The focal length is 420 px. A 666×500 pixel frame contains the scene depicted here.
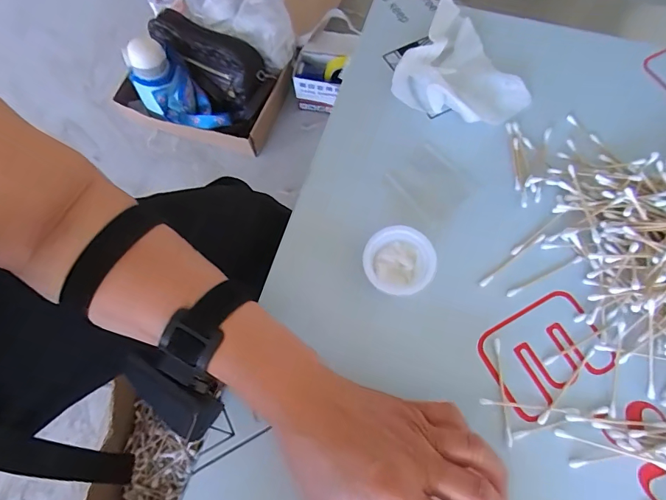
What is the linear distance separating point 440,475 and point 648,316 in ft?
0.653

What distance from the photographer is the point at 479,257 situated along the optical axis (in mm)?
338

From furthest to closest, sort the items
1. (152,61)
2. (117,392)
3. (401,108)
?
(152,61) > (117,392) > (401,108)

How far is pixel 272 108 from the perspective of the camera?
934mm

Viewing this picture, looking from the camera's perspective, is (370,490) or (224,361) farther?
(224,361)

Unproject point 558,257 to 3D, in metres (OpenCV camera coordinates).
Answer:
(0.188, 0.006, 0.337)

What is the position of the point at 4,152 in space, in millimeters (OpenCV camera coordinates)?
(-185, -56, 246)

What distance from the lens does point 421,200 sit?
0.364m

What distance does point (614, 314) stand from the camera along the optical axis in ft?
1.030

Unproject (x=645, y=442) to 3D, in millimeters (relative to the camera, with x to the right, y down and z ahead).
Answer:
(218, 134, 284)

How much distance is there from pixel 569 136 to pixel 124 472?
1.648ft

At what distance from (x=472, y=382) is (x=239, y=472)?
0.178m

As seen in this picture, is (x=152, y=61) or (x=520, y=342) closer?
(x=520, y=342)

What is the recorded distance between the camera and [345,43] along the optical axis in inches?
37.18

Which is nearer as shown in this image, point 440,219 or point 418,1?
point 440,219

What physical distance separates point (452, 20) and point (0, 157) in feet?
1.346

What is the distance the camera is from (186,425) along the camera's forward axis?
280mm

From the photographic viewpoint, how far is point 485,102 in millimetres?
386

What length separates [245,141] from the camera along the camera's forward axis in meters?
0.864

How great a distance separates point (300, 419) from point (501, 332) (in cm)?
16.7

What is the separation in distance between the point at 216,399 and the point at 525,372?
0.229m

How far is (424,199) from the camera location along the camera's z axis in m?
0.364

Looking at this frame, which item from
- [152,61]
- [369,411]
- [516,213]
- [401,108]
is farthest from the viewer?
[152,61]
